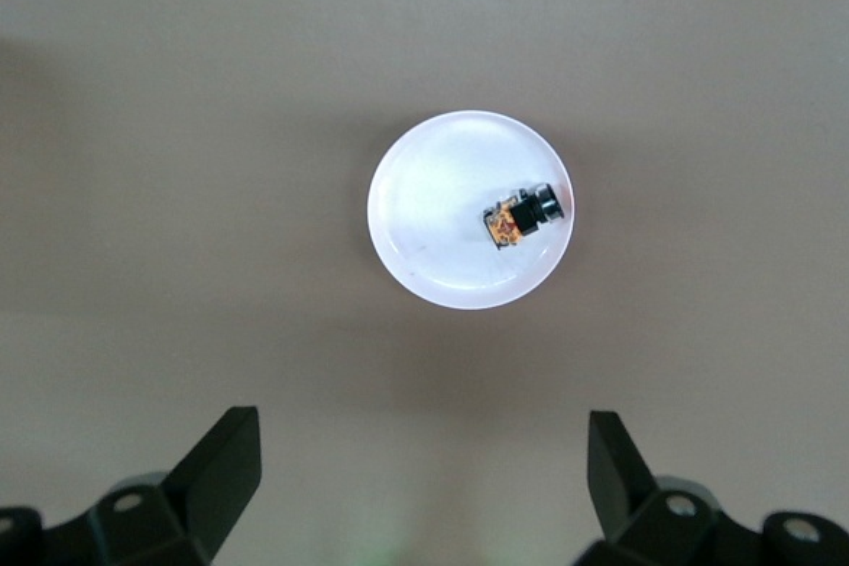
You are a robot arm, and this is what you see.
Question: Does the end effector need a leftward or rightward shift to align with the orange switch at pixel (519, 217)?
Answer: right

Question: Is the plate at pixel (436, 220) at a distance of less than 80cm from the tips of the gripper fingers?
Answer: Yes

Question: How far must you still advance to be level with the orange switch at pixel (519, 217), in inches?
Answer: 12.8

